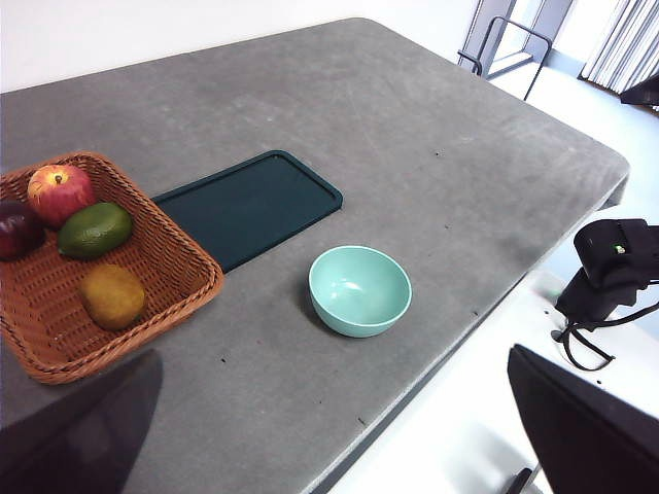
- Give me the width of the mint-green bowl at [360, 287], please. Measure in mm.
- 120 mm.
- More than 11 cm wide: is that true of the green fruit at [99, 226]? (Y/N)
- N.
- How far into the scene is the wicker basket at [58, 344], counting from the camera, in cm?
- 47.3 cm.
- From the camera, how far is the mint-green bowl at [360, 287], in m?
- 0.595 m.
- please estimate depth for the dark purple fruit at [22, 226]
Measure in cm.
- 51.3 cm.
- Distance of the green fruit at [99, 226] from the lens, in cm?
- 52.9 cm.
